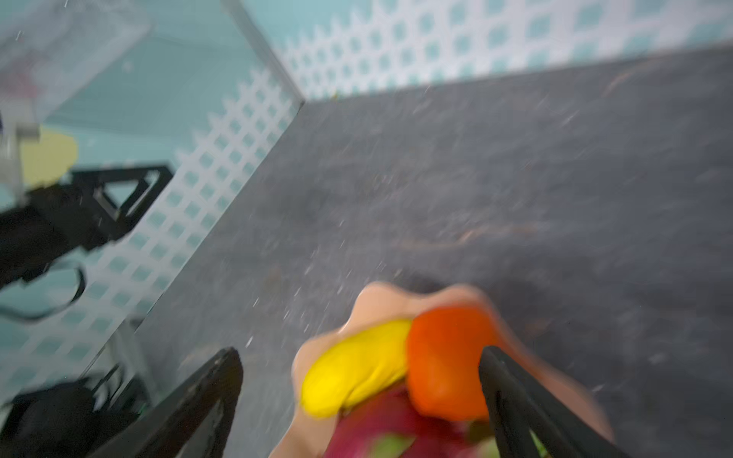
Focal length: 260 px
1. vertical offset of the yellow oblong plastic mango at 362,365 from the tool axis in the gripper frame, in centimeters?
12 cm down
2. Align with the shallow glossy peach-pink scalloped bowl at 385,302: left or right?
right
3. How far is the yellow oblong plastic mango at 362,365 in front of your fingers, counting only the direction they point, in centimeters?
8 cm
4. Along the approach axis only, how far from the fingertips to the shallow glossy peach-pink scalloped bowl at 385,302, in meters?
0.14 m
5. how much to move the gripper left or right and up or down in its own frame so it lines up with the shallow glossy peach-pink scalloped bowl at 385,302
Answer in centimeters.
3 cm right and 11 cm down
